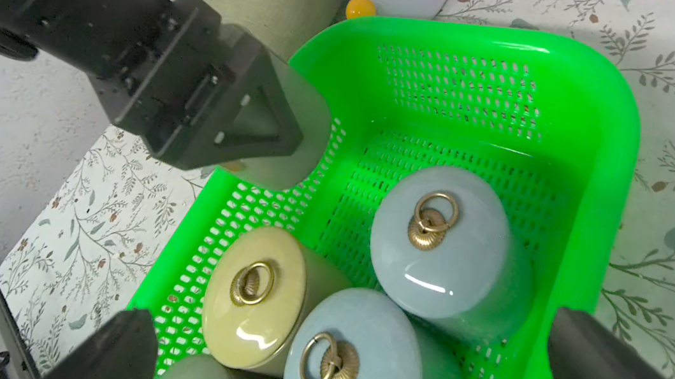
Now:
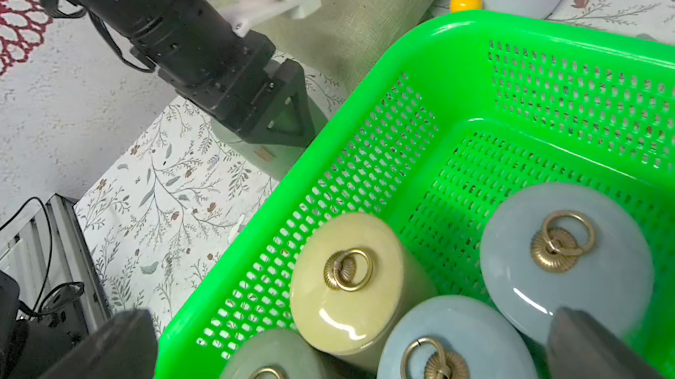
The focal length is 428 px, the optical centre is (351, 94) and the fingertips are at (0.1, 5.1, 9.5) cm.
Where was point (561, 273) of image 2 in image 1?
[433, 249]
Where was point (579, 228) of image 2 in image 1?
[445, 205]
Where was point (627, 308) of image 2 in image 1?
[491, 270]
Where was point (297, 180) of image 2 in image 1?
[205, 205]
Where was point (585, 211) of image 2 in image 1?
[453, 188]
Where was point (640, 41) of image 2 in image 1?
[504, 27]
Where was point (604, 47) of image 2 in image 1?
[471, 37]
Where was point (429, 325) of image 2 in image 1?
[324, 321]
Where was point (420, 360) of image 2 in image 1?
[317, 356]
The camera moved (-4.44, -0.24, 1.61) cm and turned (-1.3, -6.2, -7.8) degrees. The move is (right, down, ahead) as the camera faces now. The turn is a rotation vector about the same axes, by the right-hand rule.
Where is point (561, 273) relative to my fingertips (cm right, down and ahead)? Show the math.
Same point in image 1: (433, 249)
Lens distortion: small
Corrected for the turn = (433, 249) rotated by (1.3, 6.2, 7.8) degrees = (459, 255)
Parallax in x = 459 - 561 = -102 px
Pixels from centre = 459 - 351 = 108 px
Depth = (focal length × move right - pixels from centre × move ahead) / parallax = (428 × (-4.44) - 108 × 1.61) / (-102) = (-1900.32 - 173.88) / (-102) = -2074.2 / (-102) = 20.3 cm
Right of the camera ≈ 10.0 cm
Down from the camera ≈ 7.9 cm
Offset = (right, down, depth) - fingertips = (10.0, 7.9, 20.3) - (0.1, 5.1, 9.5) = (9.9, 2.8, 10.8) cm
Between the fingers? no
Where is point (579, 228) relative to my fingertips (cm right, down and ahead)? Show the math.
Same point in image 1: (445, 205)
Lens distortion: small
Corrected for the turn = (445, 205) rotated by (1.3, 6.2, 7.8) degrees = (478, 213)
Parallax in x = 478 - 579 = -101 px
Pixels from centre = 478 - 351 = 127 px
Depth = (focal length × move right - pixels from centre × move ahead) / parallax = (428 × (-4.44) - 127 × 1.61) / (-101) = (-1900.32 - 204.47) / (-101) = -2104.79 / (-101) = 20.8 cm
Right of the camera ≈ 11.1 cm
Down from the camera ≈ 6.1 cm
Offset = (right, down, depth) - fingertips = (11.1, 6.1, 20.8) - (0.1, 5.1, 9.5) = (11.0, 1.0, 11.3) cm
Between the fingers? no
